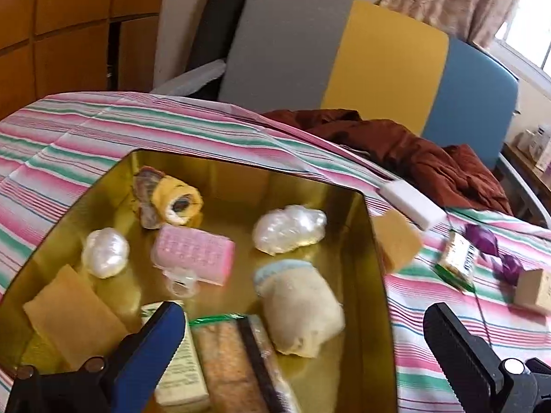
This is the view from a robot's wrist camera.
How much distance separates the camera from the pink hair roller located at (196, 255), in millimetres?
Approx. 223 millimetres

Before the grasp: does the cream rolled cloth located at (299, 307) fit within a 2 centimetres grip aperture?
No

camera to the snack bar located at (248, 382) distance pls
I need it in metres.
Approx. 0.156 metres

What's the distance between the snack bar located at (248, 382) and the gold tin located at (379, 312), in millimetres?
Approx. 108 millimetres

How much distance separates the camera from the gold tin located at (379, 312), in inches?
Approx. 8.0 inches

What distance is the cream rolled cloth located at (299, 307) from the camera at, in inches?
Approx. 7.6 inches

